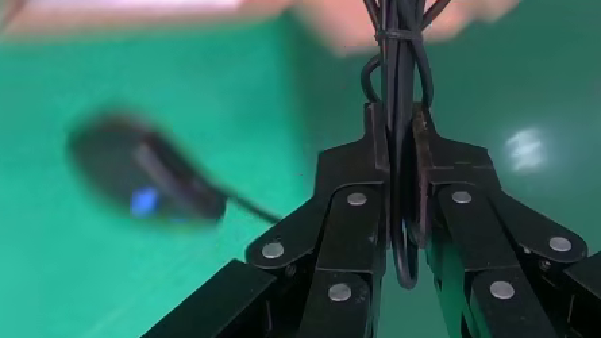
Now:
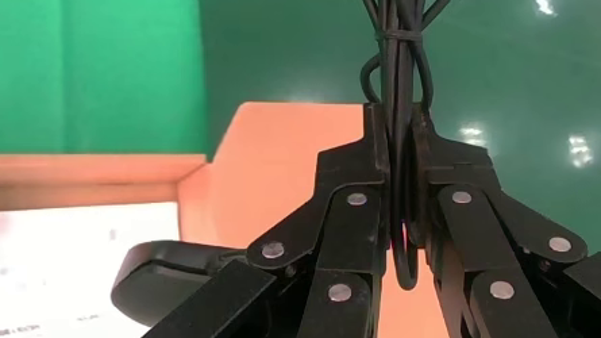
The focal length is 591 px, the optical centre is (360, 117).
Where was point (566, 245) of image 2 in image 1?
on the gripper
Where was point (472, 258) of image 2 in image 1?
on the gripper
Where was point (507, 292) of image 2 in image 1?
on the gripper
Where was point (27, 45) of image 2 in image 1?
out of view
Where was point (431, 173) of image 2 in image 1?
on the gripper
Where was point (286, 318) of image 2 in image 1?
on the gripper
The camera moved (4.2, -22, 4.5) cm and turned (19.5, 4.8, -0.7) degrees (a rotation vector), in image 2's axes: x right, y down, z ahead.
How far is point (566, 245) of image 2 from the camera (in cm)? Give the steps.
Same point in image 1: it moves with the camera, so can't triangulate
Depth: about 10.2 cm
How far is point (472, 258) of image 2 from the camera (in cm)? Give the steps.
Same point in image 1: it moves with the camera, so can't triangulate
Depth: about 9.6 cm
